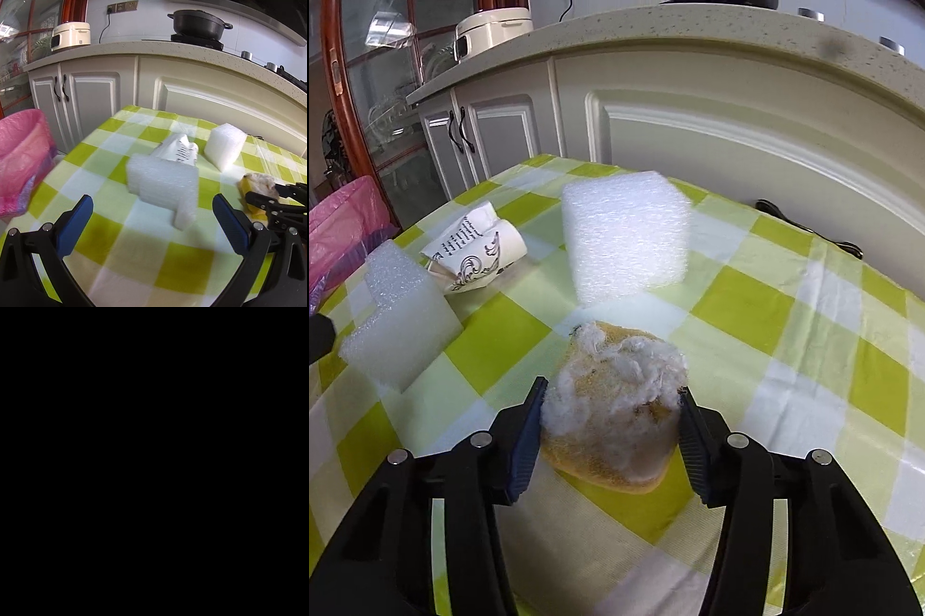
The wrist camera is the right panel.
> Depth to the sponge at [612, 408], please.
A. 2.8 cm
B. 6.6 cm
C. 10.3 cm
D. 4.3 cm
C.
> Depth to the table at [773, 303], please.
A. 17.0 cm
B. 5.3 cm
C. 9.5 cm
A.
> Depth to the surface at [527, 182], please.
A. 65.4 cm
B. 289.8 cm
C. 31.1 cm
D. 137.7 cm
C.
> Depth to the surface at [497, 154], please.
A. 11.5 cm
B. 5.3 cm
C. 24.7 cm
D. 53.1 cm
D.
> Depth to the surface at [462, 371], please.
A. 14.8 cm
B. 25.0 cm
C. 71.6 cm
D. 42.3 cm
A.
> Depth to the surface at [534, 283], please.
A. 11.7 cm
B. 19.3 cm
B.
